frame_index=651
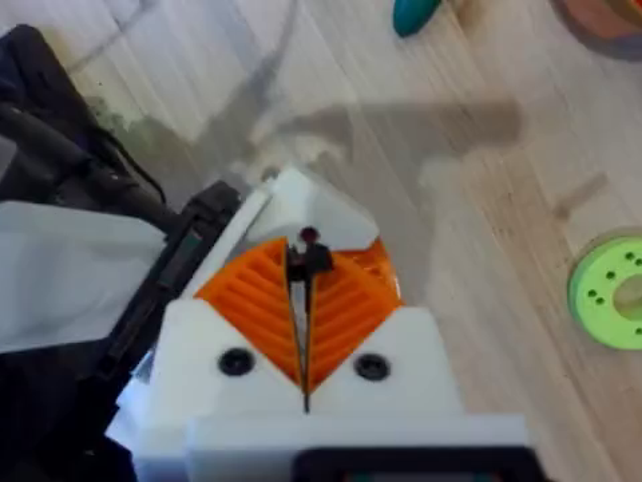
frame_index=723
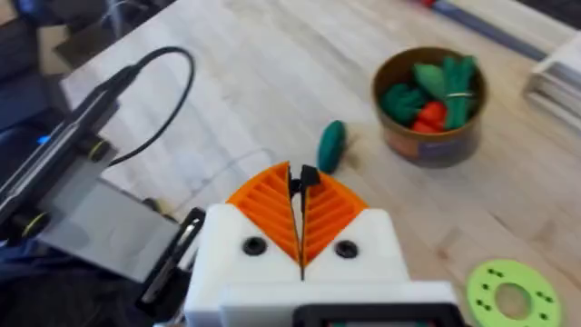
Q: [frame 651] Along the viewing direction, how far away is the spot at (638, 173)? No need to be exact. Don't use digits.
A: fifteen inches
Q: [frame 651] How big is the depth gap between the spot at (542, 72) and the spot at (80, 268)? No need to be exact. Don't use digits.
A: seven inches
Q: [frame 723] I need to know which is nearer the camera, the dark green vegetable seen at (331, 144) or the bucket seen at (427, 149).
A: the bucket
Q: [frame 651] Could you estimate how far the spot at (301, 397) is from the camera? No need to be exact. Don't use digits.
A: five inches
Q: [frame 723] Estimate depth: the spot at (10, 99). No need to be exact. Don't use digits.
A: thirty-one inches
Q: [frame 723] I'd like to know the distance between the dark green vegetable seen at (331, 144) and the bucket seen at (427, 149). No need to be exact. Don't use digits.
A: five inches
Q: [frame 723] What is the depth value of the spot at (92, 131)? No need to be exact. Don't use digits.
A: nine inches
